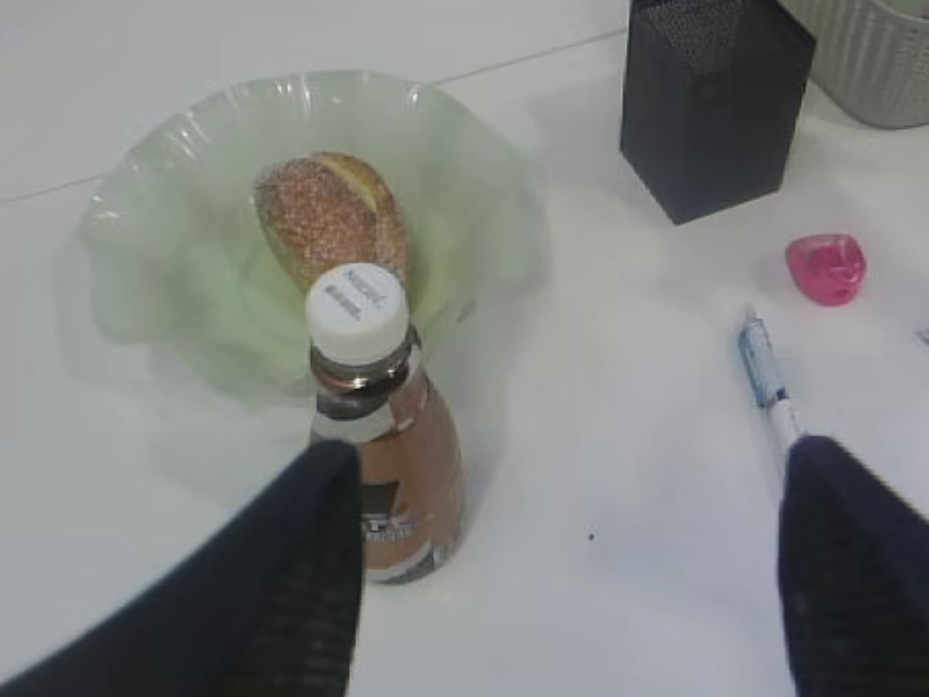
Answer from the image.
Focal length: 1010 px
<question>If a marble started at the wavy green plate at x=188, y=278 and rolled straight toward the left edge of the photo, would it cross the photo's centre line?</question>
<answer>No.</answer>
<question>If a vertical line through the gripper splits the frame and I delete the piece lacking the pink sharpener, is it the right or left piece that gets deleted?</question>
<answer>Left.</answer>
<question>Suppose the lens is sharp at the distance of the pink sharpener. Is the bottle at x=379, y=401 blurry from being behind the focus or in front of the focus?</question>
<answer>In front of the focus.</answer>
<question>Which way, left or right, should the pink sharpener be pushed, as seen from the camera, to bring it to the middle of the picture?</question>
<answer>Left.</answer>
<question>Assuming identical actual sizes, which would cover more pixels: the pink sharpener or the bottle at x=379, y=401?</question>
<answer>The bottle.</answer>
